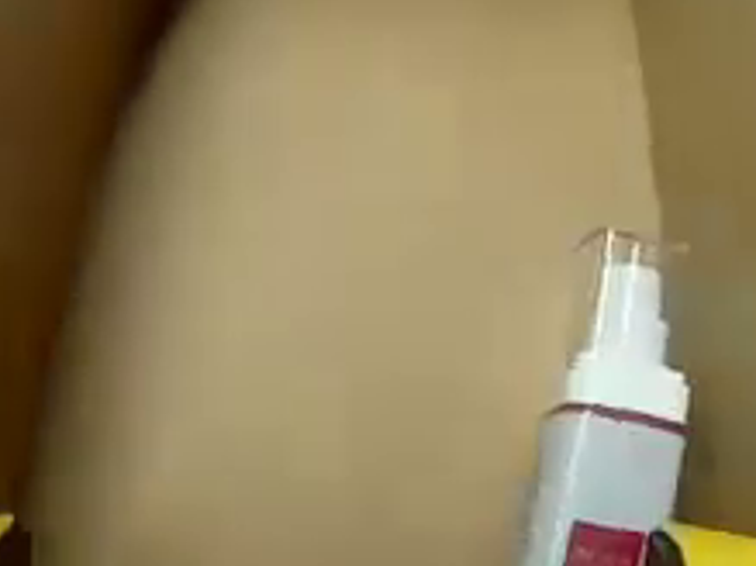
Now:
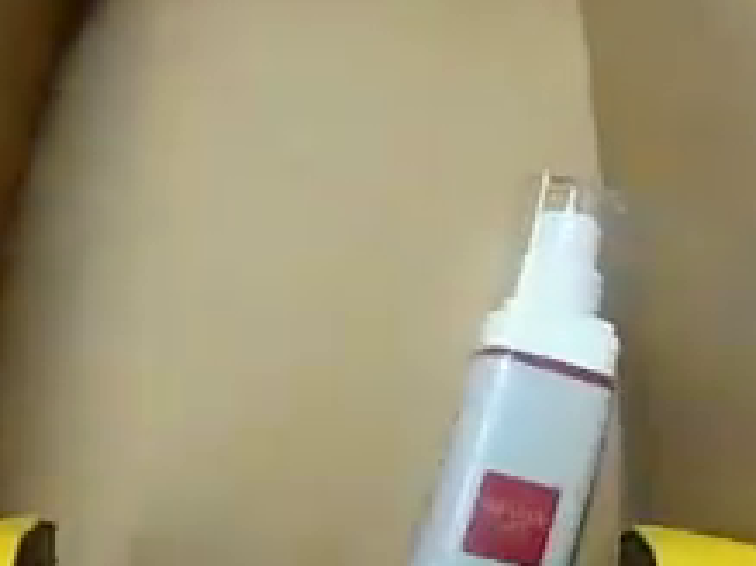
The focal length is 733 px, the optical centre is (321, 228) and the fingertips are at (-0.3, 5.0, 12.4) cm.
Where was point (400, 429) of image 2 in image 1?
[468, 461]
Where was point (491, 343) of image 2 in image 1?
[575, 399]
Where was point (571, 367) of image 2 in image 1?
[647, 417]
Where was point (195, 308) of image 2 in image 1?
[268, 335]
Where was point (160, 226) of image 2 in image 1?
[235, 251]
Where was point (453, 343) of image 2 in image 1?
[521, 386]
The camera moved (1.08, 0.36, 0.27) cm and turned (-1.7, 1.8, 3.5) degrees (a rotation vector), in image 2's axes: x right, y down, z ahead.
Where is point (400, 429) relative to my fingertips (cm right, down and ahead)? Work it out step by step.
Same point in image 1: (468, 461)
Lens distortion: too large to triangulate
Depth ~ 15.0 cm
Right of the camera = (x - centre x) * depth / focal length = (400 - 321) * 15.0 / 733 = 1.6 cm
Down from the camera = (y - centre y) * depth / focal length = (429 - 228) * 15.0 / 733 = 4.1 cm
From the fingertips = (right, down, depth) - fingertips = (1.6, 4.1, 15.0) - (-0.3, 5.0, 12.4) = (1.9, -0.9, 2.6) cm
Would the fingertips close on that exact spot? no
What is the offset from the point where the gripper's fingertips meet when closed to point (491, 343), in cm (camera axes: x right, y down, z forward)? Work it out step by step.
Same point in image 1: (575, 399)
Lens distortion: too large to triangulate
Depth ~ 13.6 cm
Right of the camera ~ 3.3 cm
Down from the camera ~ 2.2 cm
From the fingertips = (right, down, depth) - fingertips = (3.3, 2.2, 13.6) - (-0.3, 5.0, 12.4) = (3.6, -2.8, 1.2) cm
Would the fingertips close on that exact spot? no
